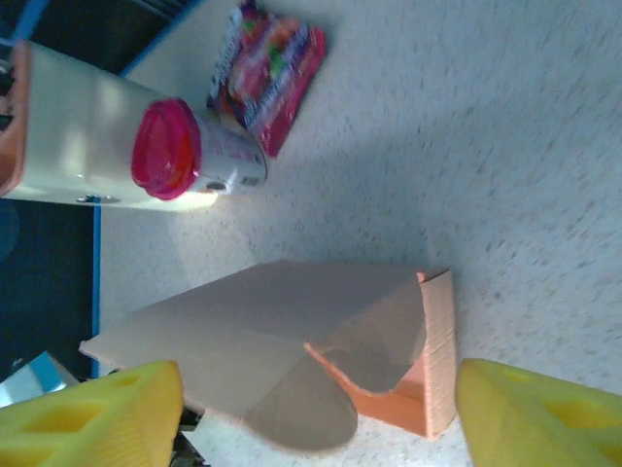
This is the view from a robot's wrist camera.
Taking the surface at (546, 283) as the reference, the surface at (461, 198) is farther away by 3.8 centimetres.
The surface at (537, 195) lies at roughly 23.5 centimetres from the camera.
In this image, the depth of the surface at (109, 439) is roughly 6.3 centimetres.
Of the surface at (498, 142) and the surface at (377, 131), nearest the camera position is the surface at (498, 142).
